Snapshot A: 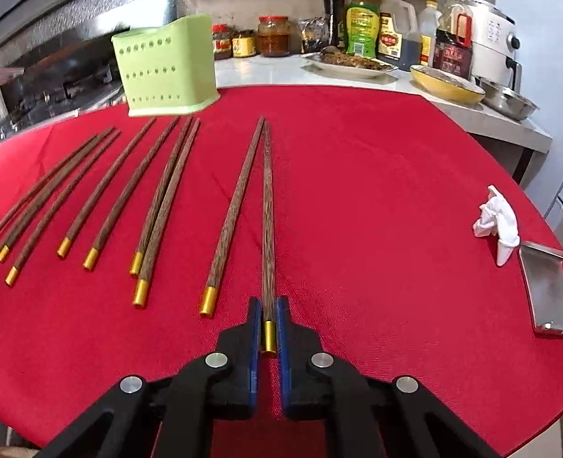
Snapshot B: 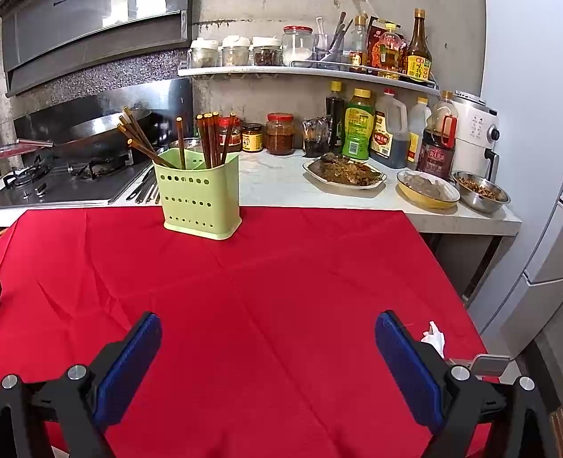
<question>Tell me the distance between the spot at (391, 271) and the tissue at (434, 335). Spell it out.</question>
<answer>fifteen centimetres</answer>
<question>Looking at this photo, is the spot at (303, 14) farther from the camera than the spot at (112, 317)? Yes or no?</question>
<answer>yes</answer>
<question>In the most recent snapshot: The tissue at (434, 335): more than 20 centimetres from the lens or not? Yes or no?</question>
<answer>yes</answer>
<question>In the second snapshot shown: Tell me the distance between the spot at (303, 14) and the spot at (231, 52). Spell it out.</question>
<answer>twenty-eight centimetres</answer>
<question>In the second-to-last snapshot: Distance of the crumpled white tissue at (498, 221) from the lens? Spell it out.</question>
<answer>fifteen centimetres</answer>
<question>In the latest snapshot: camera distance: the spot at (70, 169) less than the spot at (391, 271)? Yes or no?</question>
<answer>no</answer>
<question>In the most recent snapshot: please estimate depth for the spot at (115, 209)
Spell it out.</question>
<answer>fifty-four centimetres</answer>
